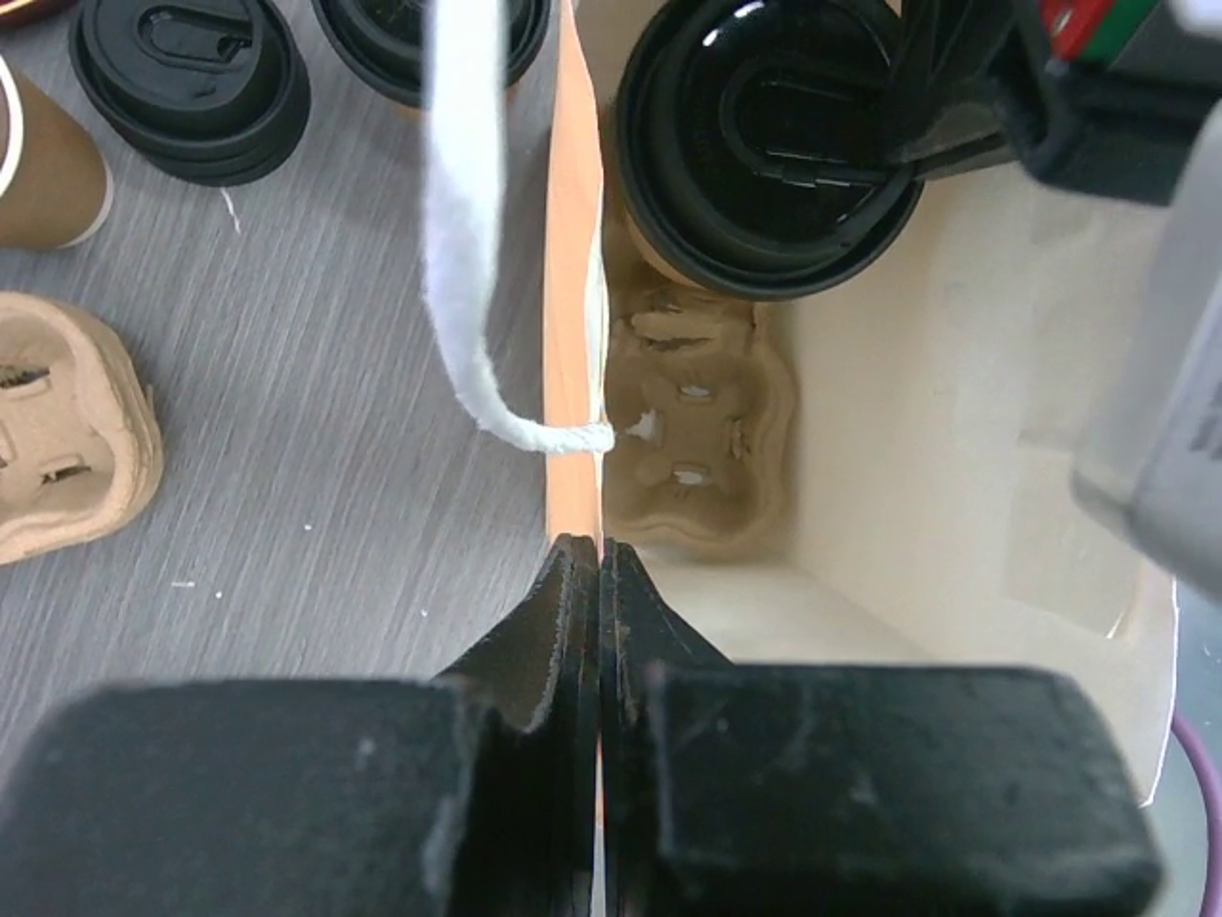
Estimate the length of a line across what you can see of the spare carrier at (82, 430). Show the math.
Physical span: about 9.6 cm
Opposite edges: (82, 310), (82, 543)
Apparent span = 543 - 310 = 233 px
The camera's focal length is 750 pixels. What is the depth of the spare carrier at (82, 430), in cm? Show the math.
Depth = focal length * physical span / apparent span = 750 * 9.6 / 233 = 30.9 cm
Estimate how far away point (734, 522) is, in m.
0.353
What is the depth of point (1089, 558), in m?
0.165
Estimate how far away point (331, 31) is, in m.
0.269
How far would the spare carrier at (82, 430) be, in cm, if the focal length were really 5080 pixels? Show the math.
Depth = focal length * physical span / apparent span = 5080 * 9.6 / 233 = 209.3 cm
